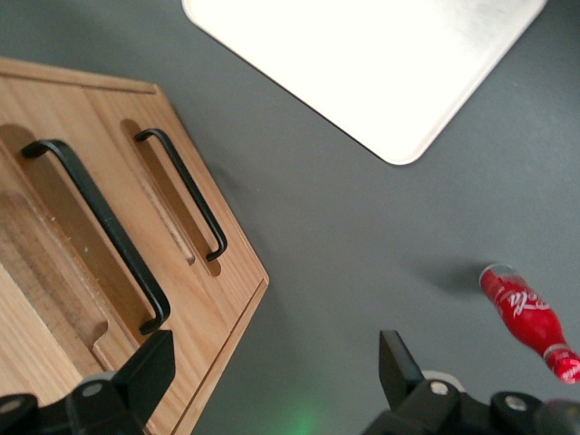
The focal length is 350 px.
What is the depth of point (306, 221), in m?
0.532
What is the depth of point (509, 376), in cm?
54.8
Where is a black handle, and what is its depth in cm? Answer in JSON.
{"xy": [37, 149], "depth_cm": 25.1}
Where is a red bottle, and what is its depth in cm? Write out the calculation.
Location: (528, 317)
Opposite edges: (517, 338), (549, 308)
Apparent size = sqrt((549 - 517)^2 + (338 - 308)^2) = 44 px
Real size ≈ 4.9 cm
Depth = focal length * real size / apparent size = 350 * 4.9 / 44 = 39.0 cm
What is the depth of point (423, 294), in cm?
53.3
